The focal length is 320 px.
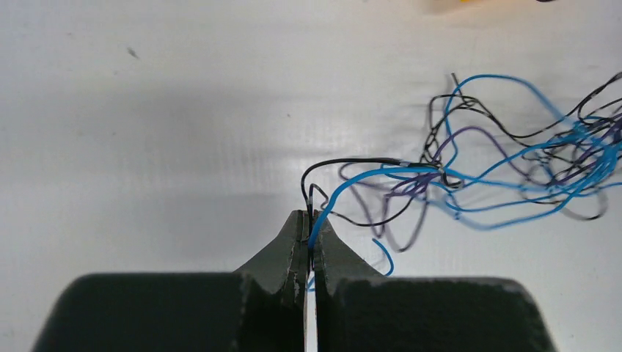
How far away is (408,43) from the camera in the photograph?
0.19 metres

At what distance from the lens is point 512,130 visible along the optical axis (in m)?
0.21

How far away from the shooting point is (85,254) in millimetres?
171

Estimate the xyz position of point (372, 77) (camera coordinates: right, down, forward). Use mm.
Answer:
(35, -61, 192)

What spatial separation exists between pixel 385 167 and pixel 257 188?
79 mm

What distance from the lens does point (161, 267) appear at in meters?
0.18

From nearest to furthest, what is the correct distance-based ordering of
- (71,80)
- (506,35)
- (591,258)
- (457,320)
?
(457,320), (71,80), (506,35), (591,258)

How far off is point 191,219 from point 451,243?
16.4 cm

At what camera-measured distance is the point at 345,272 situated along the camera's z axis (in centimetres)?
7.8

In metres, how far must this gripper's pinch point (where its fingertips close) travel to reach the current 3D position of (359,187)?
0.06

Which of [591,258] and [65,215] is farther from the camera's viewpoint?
[591,258]

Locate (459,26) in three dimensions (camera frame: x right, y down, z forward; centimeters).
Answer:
(9.1, -9.6, 19.9)

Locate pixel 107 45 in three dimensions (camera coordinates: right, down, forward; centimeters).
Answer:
(-10.9, -7.0, 16.5)

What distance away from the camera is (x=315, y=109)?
18.7cm

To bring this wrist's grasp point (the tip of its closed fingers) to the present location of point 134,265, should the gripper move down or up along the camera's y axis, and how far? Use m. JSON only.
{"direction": "down", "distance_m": 0.030}

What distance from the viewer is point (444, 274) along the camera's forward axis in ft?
0.69

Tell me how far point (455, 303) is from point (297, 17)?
0.18m

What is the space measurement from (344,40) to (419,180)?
98 millimetres

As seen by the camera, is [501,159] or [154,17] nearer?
[154,17]

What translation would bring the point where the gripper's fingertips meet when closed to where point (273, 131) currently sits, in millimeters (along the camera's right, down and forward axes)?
(-23, -46, 35)

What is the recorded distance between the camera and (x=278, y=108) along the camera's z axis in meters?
0.18

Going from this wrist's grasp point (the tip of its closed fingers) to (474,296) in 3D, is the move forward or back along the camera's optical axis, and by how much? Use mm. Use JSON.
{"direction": "back", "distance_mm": 117}

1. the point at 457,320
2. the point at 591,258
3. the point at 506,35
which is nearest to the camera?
the point at 457,320

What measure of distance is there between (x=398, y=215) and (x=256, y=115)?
0.350ft

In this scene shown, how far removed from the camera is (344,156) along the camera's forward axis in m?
0.19

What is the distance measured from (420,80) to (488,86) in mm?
49

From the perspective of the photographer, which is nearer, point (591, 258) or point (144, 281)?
point (144, 281)
